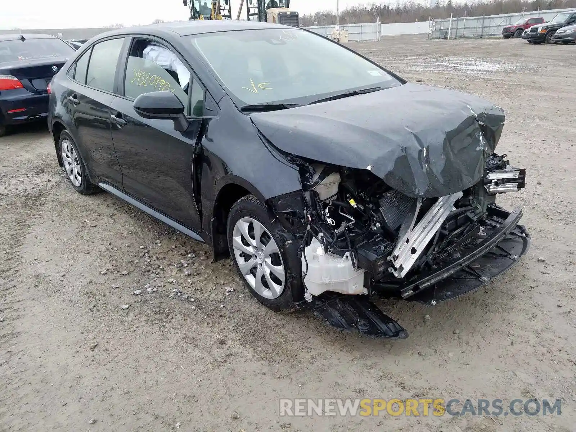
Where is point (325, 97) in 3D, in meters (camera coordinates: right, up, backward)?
(0.28, 0.87, -3.19)

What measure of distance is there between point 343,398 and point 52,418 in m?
1.56

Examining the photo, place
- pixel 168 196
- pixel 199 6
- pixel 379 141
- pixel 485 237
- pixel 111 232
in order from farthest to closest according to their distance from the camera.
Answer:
pixel 199 6
pixel 111 232
pixel 168 196
pixel 485 237
pixel 379 141

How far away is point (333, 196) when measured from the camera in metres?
2.67

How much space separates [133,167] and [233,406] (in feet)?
7.90

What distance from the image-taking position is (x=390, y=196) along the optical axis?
2.64m

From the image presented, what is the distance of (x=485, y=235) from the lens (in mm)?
3021

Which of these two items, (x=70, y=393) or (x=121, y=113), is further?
(x=121, y=113)

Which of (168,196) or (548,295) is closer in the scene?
(548,295)

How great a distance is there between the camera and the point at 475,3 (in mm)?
78875

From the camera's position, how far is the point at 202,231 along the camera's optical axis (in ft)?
11.0

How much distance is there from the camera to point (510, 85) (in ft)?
35.2

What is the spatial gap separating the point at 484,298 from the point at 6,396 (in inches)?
121

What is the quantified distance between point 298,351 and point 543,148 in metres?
5.06

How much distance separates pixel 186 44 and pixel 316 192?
64.8 inches

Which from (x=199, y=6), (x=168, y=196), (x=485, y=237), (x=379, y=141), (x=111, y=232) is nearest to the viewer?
(x=379, y=141)

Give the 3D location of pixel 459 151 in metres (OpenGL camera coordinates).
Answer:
(1.01, 0.38, -2.56)

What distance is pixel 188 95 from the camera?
10.4 feet

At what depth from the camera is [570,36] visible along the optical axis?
20.3 m

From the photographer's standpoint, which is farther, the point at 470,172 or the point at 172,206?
the point at 172,206

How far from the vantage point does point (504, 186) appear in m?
2.94

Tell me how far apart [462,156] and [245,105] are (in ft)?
4.68

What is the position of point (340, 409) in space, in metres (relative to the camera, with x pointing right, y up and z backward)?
(0.28, -1.01, -2.28)
